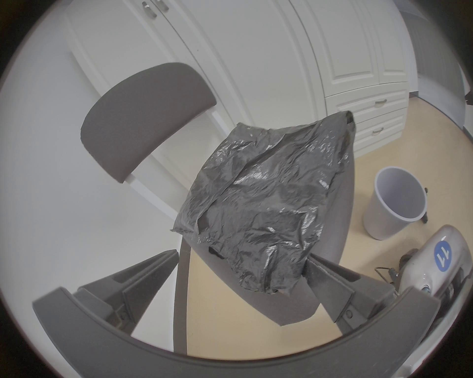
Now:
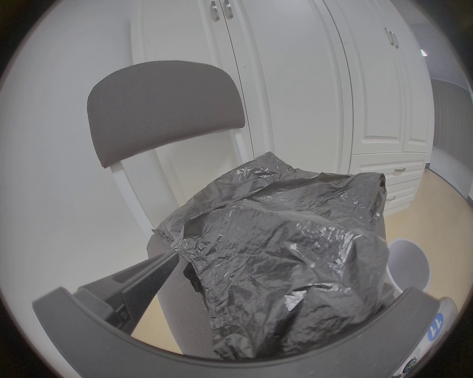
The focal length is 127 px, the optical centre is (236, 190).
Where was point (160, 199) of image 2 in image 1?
[169, 189]
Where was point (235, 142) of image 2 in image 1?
[213, 119]
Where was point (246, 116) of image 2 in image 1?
[216, 93]
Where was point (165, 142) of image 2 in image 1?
[158, 144]
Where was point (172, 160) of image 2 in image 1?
[165, 153]
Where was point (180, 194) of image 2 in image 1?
[184, 178]
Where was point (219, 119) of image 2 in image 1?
[193, 106]
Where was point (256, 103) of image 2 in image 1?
[219, 78]
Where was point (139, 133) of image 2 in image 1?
[136, 146]
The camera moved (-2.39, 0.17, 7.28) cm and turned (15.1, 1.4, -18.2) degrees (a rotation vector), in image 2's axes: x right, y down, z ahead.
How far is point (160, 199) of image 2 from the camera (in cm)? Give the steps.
Match in image 1: (169, 189)
Lens distortion: too large to triangulate
Depth ≈ 59.4 cm
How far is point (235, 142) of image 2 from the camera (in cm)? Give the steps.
Match in image 1: (213, 119)
Lens distortion: too large to triangulate
Depth ≈ 39.1 cm
